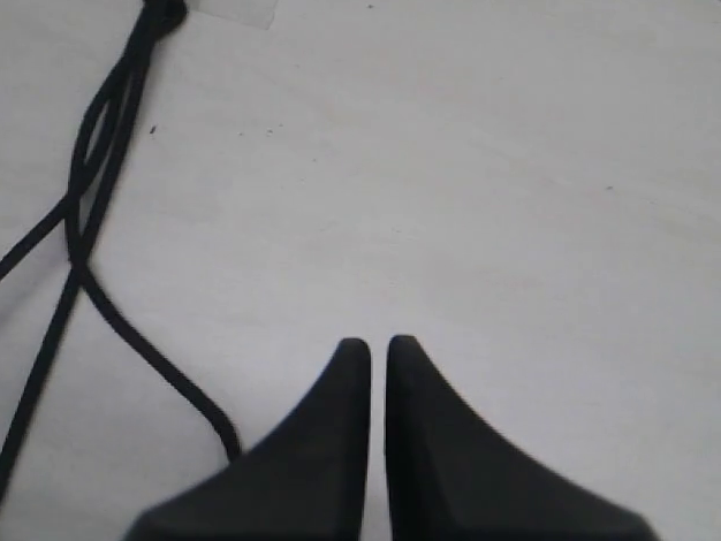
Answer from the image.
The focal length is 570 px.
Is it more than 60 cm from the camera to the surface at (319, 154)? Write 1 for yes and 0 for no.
0
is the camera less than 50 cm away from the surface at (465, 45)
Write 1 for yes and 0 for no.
1
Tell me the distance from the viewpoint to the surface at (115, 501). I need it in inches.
From the viewpoint of this photo, the surface at (115, 501) is 10.2 in away.
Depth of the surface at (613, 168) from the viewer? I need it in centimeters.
The surface at (613, 168) has a depth from the camera of 33.8 cm.
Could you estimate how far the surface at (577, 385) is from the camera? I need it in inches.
The range from the camera to the surface at (577, 385) is 11.8 in.
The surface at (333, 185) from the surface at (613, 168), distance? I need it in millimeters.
The straight-line distance between the surface at (333, 185) and the surface at (613, 168) is 168 mm.
